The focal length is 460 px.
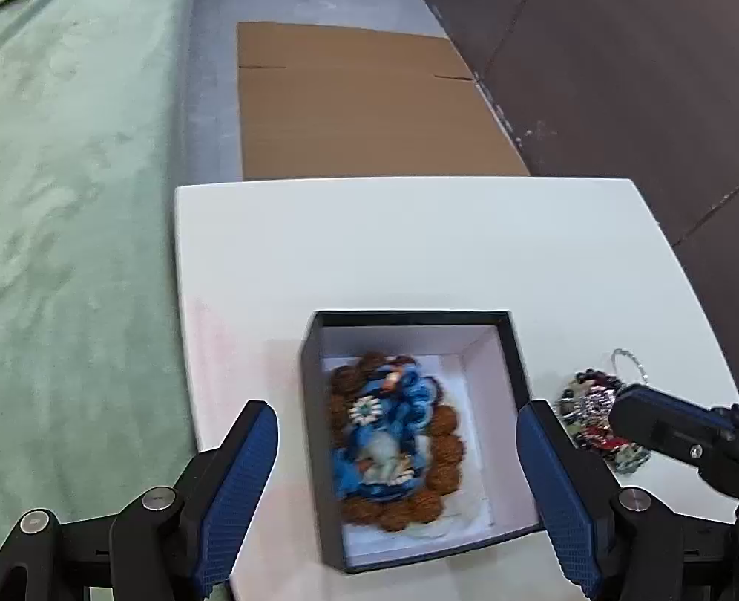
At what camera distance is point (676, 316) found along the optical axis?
354 millimetres

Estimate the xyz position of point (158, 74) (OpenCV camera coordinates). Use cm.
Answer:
(-19.8, -20.5, 35.2)

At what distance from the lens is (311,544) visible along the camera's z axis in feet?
0.688

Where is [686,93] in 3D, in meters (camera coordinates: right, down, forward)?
(0.574, -0.375, 0.623)

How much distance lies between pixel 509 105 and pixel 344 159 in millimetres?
515

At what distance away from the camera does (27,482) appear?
0.180 metres

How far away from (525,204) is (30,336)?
380 mm

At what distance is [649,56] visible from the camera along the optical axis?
0.678 meters

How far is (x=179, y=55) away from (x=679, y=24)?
0.840 meters

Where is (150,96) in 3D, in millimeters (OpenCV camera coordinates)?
(-191, -174, 335)

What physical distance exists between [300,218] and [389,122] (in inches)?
33.03

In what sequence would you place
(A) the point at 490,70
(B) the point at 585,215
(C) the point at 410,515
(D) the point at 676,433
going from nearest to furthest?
(D) the point at 676,433 → (C) the point at 410,515 → (B) the point at 585,215 → (A) the point at 490,70

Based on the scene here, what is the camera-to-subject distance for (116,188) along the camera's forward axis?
0.279 metres

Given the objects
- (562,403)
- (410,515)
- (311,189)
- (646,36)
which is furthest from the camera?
(646,36)

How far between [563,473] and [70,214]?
1.028ft

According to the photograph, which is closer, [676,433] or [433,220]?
[676,433]

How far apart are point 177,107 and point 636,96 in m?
0.831

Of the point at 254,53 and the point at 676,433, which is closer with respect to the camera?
the point at 676,433

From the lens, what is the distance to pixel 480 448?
25.2 cm

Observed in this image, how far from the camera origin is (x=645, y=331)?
0.337 m

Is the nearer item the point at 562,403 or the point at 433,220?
the point at 562,403

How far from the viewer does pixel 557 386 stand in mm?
293

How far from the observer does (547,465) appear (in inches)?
3.55
